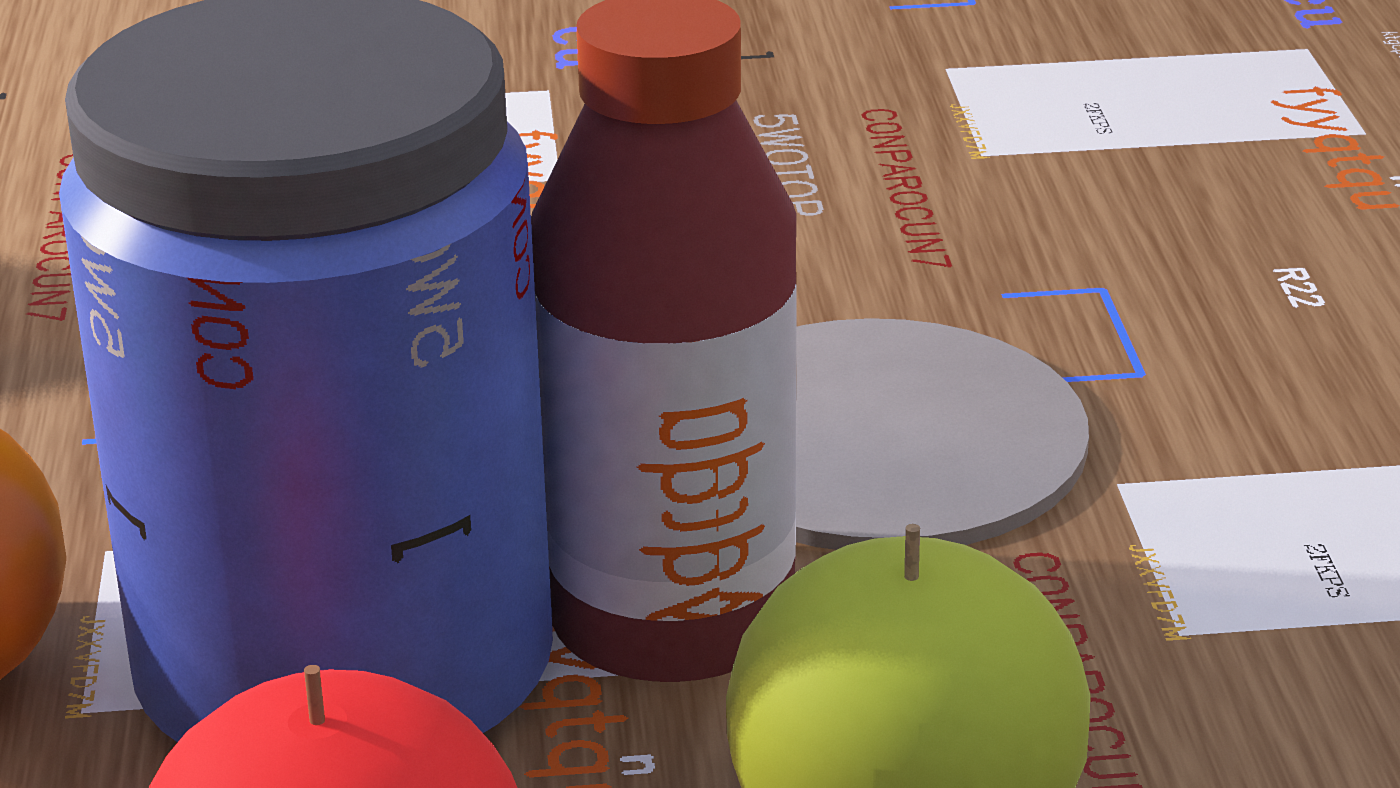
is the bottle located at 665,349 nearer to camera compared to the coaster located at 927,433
yes
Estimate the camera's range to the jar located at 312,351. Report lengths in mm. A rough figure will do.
Maybe 476 millimeters.
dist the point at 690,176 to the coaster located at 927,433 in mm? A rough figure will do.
Around 139 millimeters, point to point.
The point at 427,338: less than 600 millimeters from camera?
yes
